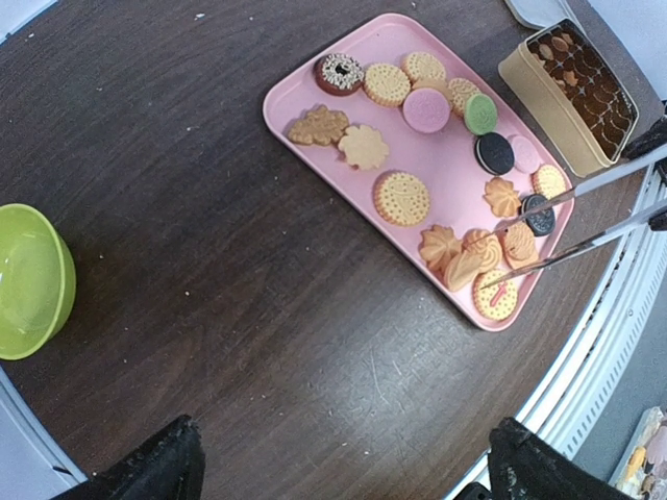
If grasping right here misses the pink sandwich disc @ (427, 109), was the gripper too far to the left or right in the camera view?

left

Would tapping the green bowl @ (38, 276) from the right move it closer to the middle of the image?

no

